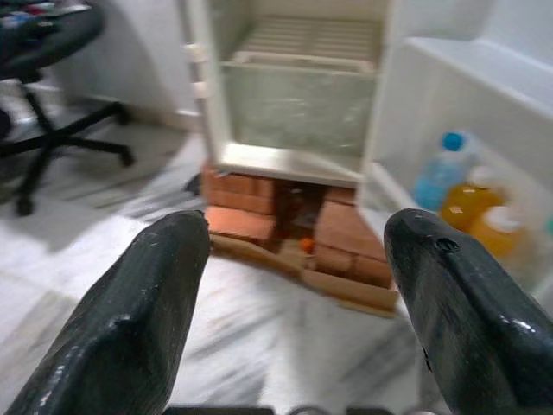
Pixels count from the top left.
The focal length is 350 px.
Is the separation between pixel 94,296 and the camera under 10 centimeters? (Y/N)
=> Y
